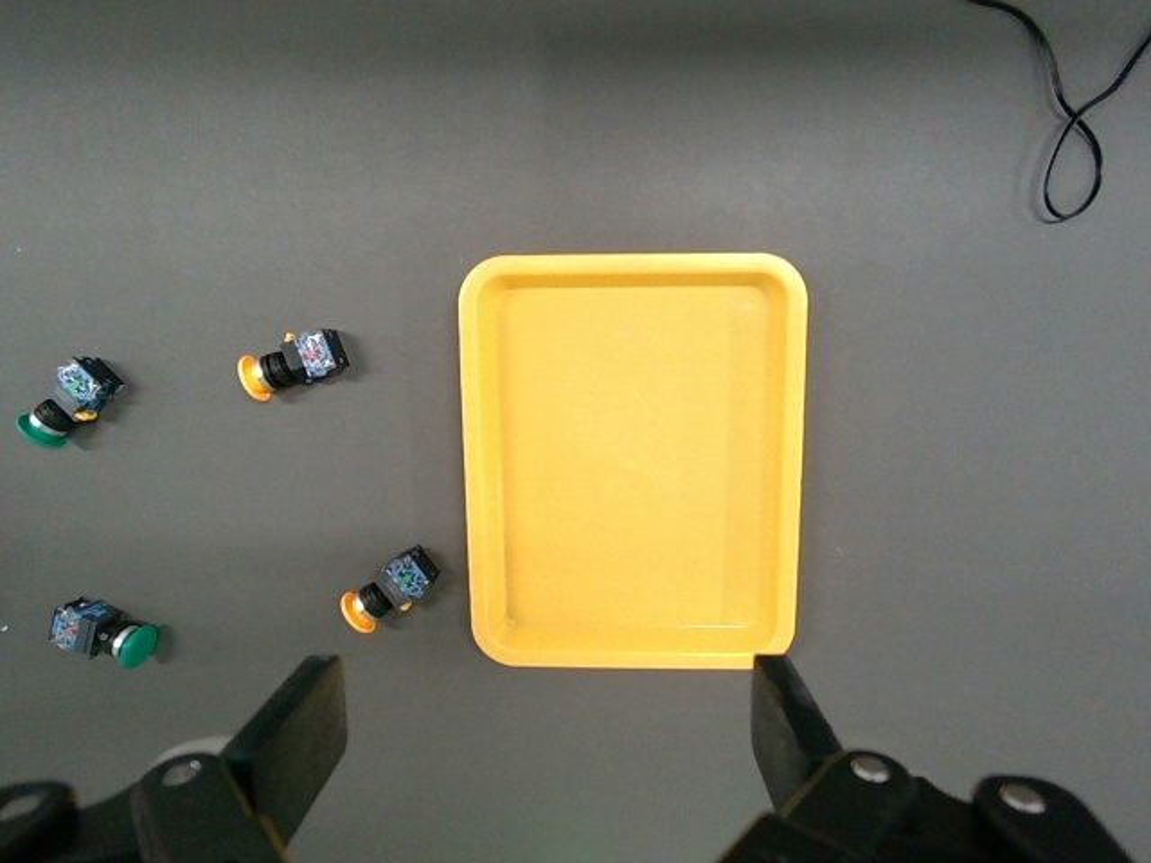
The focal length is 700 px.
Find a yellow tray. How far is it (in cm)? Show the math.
Position in the image: (630, 263)
Opposite edges: (633, 254), (633, 667)
Apparent size = 667 - 254 = 413 px
Real size: about 33.0 cm
Depth = focal length * real size / apparent size = 700 * 33.0 / 413 = 55.9 cm
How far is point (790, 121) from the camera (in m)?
0.53
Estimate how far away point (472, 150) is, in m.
0.54
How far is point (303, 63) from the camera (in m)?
0.54
